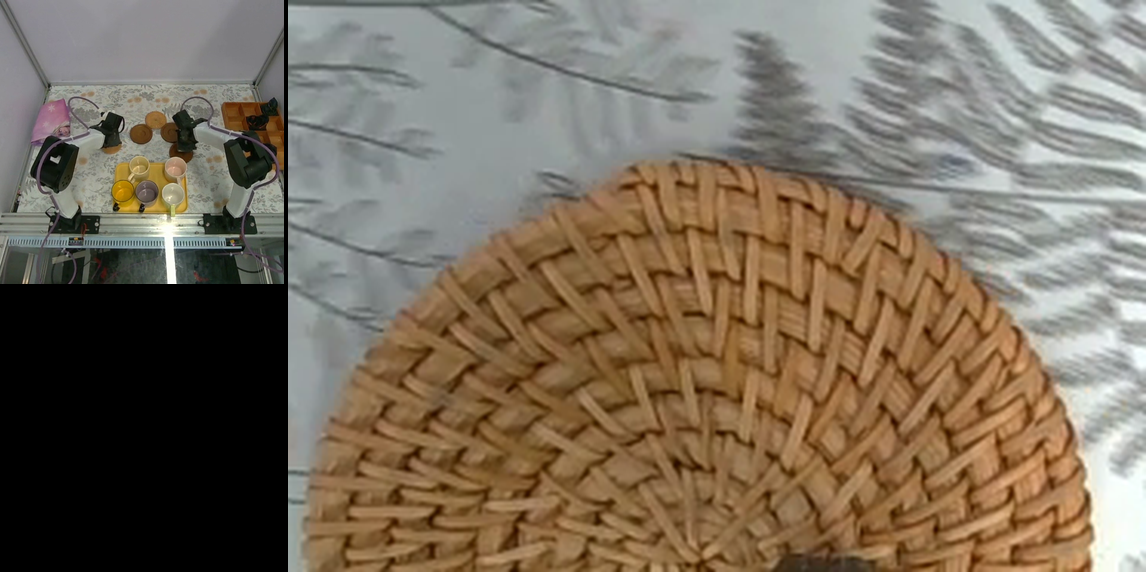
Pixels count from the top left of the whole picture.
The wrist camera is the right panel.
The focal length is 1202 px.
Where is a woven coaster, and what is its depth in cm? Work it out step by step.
Pixel: (689, 481)
Endpoints: (308, 504), (1069, 428)
Apparent size = sqrt((1069 - 308)**2 + (504 - 428)**2) = 765 px
Real size ~ 9.2 cm
Distance from the camera = focal length * real size / apparent size = 1202 * 9.2 / 765 = 14.5 cm
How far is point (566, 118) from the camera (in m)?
0.142
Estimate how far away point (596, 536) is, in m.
0.145
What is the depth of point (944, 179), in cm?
14.6
